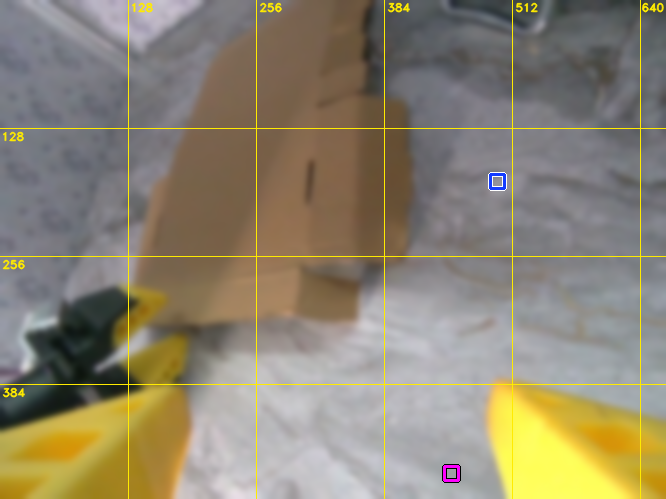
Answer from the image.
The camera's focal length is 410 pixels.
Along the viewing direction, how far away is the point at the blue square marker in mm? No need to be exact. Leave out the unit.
261

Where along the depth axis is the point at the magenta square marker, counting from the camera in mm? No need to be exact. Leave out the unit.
223

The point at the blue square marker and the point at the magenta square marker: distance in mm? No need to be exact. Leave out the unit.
177

